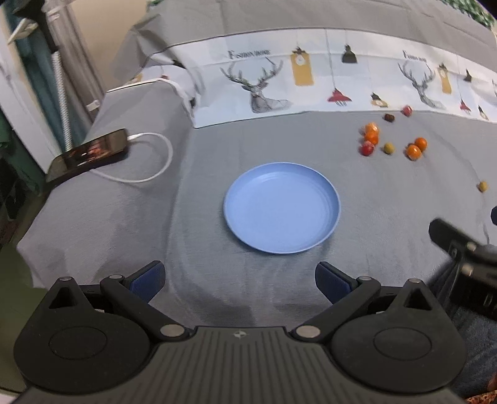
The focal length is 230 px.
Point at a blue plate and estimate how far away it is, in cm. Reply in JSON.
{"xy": [282, 208], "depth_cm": 40.4}
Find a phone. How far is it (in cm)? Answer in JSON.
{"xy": [107, 149], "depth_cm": 31.7}
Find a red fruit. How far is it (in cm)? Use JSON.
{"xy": [368, 148], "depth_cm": 45.4}
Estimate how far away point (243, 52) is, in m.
0.594
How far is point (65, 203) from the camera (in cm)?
26.7
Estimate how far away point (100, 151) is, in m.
0.314
